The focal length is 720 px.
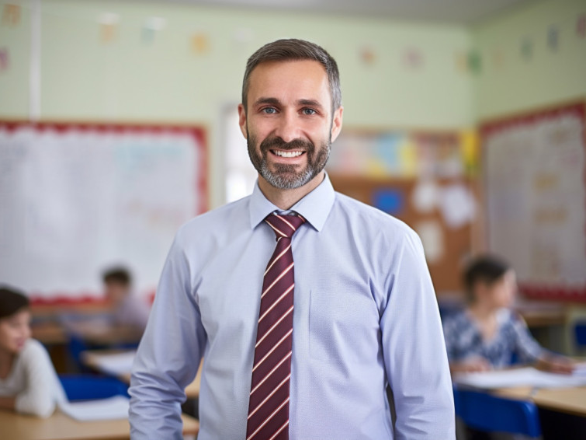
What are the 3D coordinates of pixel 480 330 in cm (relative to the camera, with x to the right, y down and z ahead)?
(97, 57, 376)

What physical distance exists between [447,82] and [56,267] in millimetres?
3671

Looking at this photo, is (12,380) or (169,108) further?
(169,108)

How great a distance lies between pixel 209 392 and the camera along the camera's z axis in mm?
1504

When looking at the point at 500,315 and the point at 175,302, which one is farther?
the point at 500,315

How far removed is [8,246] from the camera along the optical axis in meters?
5.43

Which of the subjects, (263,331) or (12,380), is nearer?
(263,331)

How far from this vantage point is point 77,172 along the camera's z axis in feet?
18.3

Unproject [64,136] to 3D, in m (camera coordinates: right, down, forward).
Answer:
(-1.76, -0.64, 5.57)

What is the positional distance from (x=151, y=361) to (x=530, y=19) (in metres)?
5.11

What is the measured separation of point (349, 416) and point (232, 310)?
318 millimetres

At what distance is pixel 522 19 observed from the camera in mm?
5879

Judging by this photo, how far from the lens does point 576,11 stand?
5.30 metres

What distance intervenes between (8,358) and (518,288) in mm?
4367

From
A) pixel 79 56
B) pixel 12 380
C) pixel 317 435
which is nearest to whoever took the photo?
pixel 317 435

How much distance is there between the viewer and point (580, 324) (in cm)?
487

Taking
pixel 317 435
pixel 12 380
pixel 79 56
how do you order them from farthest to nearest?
pixel 79 56
pixel 12 380
pixel 317 435

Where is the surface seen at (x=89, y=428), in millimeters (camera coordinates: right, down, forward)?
(-675, 692, 2397)

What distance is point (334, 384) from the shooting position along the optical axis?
1424mm

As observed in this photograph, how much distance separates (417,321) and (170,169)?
4.56 metres

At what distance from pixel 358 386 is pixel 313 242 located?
32 cm

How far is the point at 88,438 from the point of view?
2.27 metres

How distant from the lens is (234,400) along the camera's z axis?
146cm
